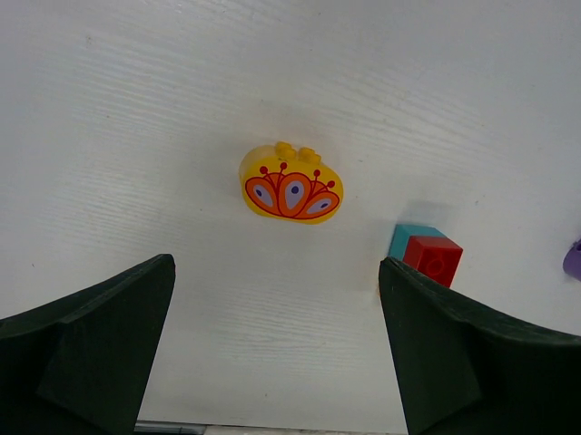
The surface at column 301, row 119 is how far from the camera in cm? Approximately 22.7 centimetres
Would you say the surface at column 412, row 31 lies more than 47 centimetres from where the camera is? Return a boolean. False
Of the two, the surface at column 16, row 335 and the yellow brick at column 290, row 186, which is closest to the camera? The surface at column 16, row 335
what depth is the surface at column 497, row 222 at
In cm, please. Approximately 28.7 centimetres
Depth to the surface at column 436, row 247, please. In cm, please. Approximately 23.6 centimetres
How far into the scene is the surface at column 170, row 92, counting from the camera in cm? Approximately 20.7 centimetres
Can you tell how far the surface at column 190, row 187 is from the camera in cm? Approximately 23.1 centimetres
